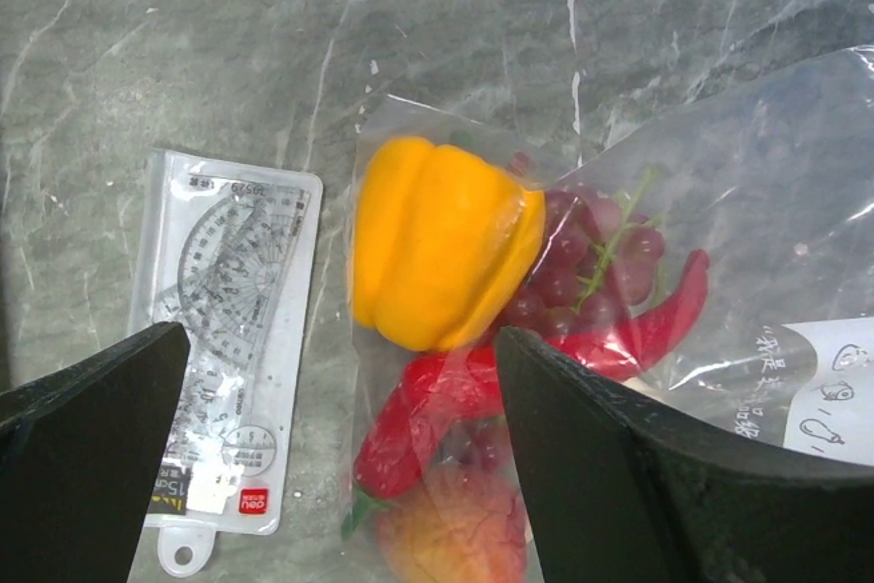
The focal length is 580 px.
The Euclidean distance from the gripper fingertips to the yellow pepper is 74 millimeters.
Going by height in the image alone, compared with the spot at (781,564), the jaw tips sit higher.
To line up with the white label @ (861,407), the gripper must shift right.
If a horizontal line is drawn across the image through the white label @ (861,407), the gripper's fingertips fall above it.
